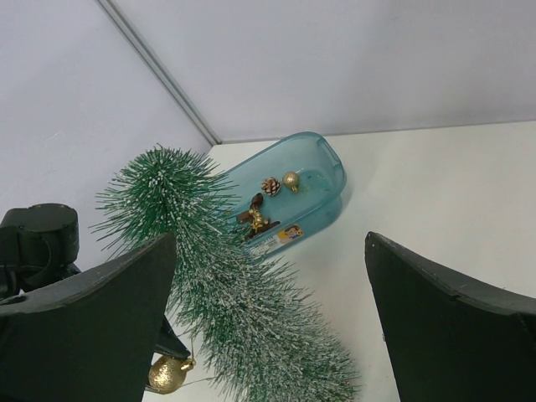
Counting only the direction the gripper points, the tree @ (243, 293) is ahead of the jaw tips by 0.02 m.
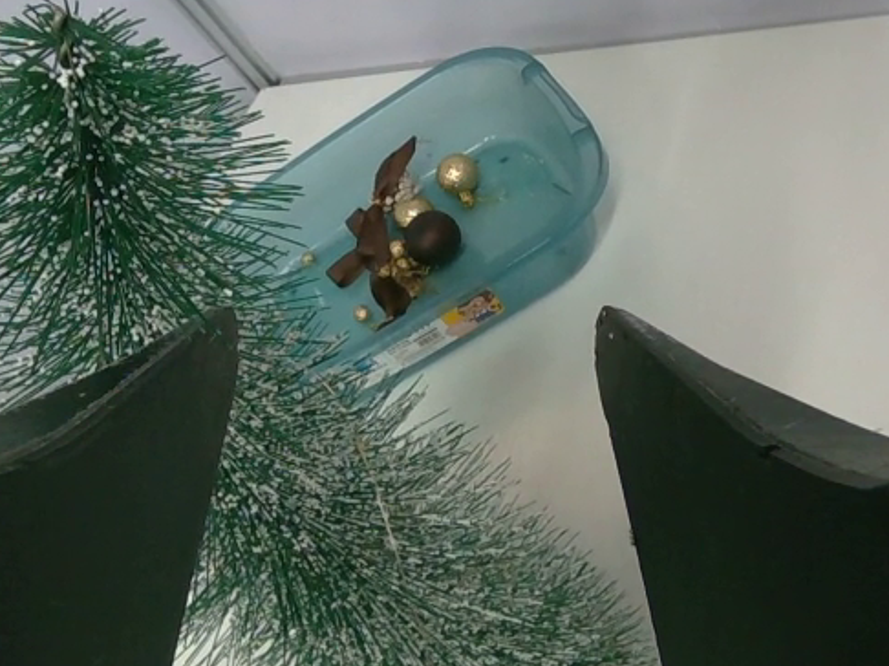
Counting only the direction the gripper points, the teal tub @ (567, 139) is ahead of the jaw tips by 0.31 m.
